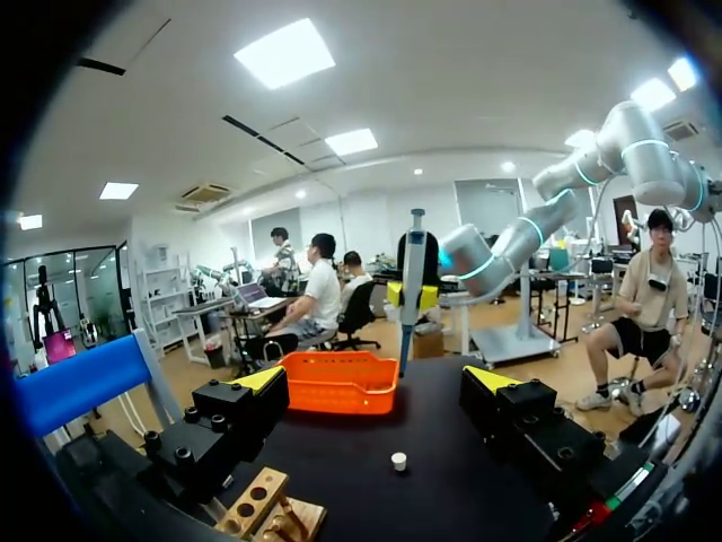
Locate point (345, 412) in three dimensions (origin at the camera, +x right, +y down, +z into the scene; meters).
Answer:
(-0.055, 0.275, 0.450)

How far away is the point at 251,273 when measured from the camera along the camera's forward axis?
3129 millimetres

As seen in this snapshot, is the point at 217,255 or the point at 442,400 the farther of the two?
the point at 217,255

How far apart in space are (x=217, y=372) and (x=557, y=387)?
341.6cm

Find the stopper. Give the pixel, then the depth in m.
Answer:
(396,460), 0.281 m

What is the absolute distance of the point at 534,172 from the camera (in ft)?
13.051

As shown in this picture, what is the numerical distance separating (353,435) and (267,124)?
2.706 metres

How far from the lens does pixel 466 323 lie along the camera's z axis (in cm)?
174.5

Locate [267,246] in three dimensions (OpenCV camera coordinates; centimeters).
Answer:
(-272.0, -92.6, 582.7)

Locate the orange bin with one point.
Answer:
(340,382)

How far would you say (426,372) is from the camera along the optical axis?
59.0 centimetres

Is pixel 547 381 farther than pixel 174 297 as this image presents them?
No

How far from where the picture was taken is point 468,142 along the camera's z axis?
302.6 cm

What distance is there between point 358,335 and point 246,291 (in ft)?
5.475

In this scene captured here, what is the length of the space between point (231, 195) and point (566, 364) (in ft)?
18.105

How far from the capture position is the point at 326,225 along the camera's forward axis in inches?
214.79

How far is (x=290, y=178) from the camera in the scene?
146.45 inches

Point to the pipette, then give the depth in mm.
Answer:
(413,282), 286 mm

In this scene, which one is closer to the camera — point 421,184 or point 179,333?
point 179,333

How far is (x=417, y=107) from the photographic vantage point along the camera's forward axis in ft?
6.803
